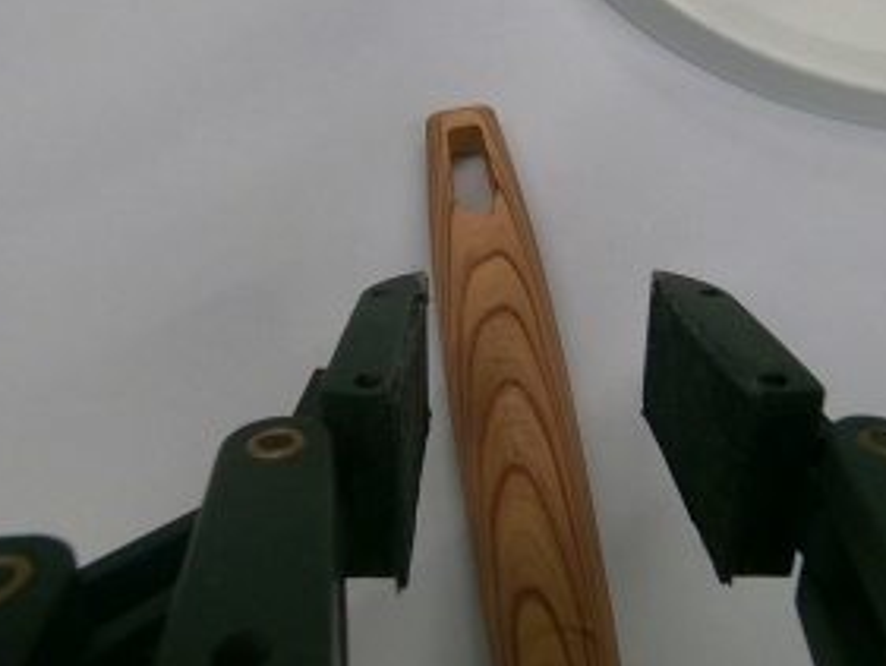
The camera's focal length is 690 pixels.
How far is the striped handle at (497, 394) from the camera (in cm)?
13.9
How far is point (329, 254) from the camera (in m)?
0.152
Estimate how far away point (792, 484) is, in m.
0.074
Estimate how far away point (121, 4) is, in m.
0.173
